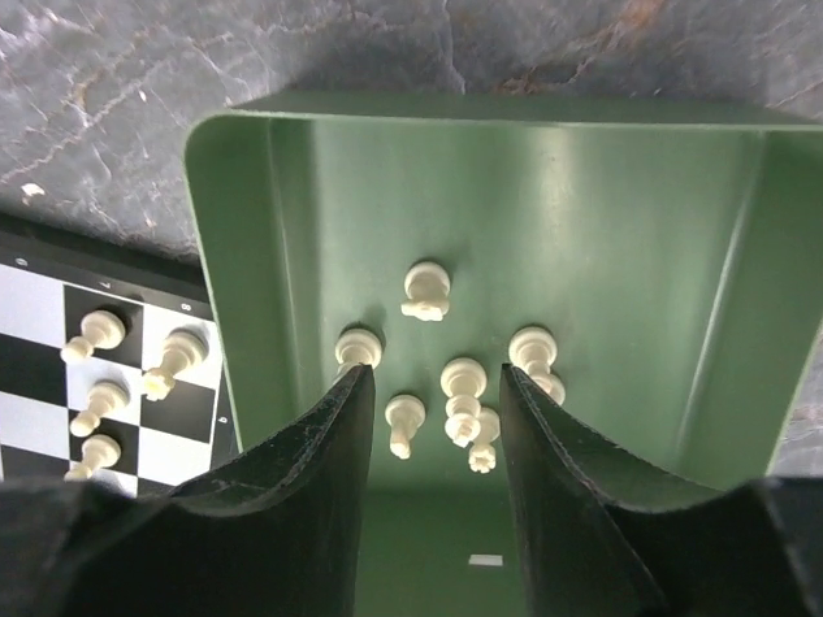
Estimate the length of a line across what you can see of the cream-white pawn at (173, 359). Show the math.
True size ~ 2.8 cm
Edge pixels: (143, 390), (196, 337)
Size in the image = sqrt((196 - 143)**2 + (390 - 337)**2) = 75 px
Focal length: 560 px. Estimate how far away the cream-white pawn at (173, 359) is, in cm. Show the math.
Distance from the camera = focal length * true size / size in the image = 560 * 2.8 / 75 = 20.9 cm
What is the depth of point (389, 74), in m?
0.190
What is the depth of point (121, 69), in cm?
19.3
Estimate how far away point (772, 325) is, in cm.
18.6
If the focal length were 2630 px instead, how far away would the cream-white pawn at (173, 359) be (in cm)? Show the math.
Distance from the camera = focal length * true size / size in the image = 2630 * 2.8 / 75 = 98.2 cm
